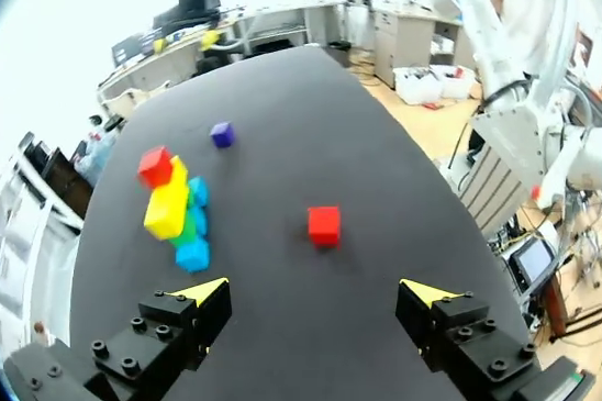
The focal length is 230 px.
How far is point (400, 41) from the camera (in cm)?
150.5
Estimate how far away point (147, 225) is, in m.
0.19
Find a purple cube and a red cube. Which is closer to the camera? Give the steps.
Purple cube: pixel (222, 132), depth ≈ 36.0 cm
Red cube: pixel (325, 218), depth ≈ 24.4 cm
Comparison: 24.4 < 36.0
Closer: red cube
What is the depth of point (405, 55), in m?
1.62
